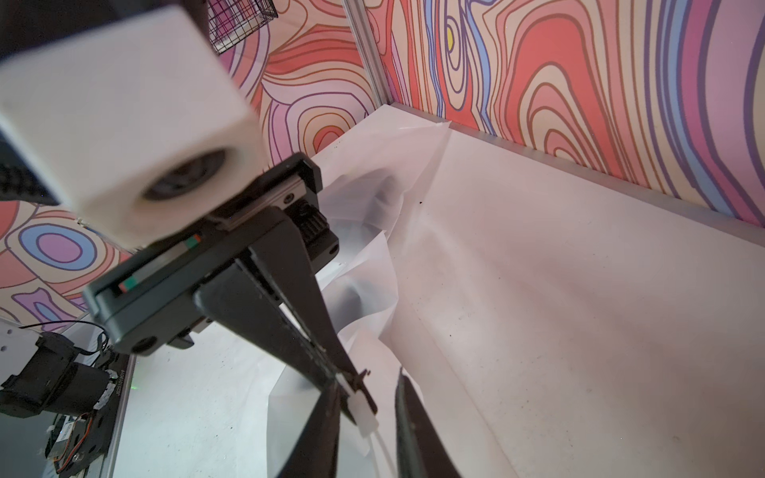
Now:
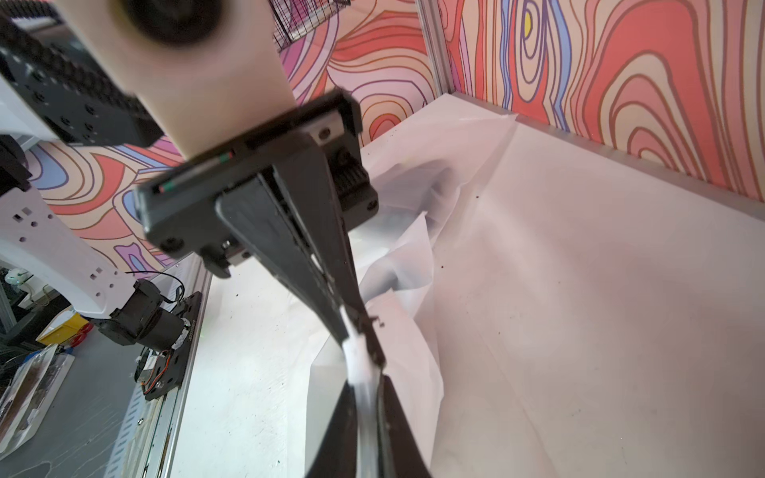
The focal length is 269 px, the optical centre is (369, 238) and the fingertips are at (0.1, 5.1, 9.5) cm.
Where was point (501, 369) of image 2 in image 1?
[455, 372]
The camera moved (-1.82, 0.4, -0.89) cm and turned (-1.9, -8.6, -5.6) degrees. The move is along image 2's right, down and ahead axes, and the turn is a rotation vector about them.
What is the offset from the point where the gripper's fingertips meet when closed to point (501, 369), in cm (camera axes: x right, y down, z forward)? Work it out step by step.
Same point in image 1: (455, 372)
Lens distortion: small
With the camera's turn undone = (455, 372) rotated by (1.9, 8.6, 5.6) degrees = (486, 378)
Shift in x = 486 - 501 = -15 px
Pixels from centre = 486 - 369 = 117 px
Depth = (focal length * move right - pixels from centre * move ahead) / shift = (269 * (-1.82) - 117 * (-0.89)) / (-15) = (-489.58 - (-104.13)) / (-15) = -385.45 / (-15) = 25.7 cm
Right of the camera ~ 12.7 cm
Down from the camera ~ 11.8 cm
From the fingertips = (right, down, depth) - fingertips = (12.7, 11.8, 25.7) - (0.1, 5.1, 9.5) = (12.6, 6.7, 16.2) cm
Between the fingers? no
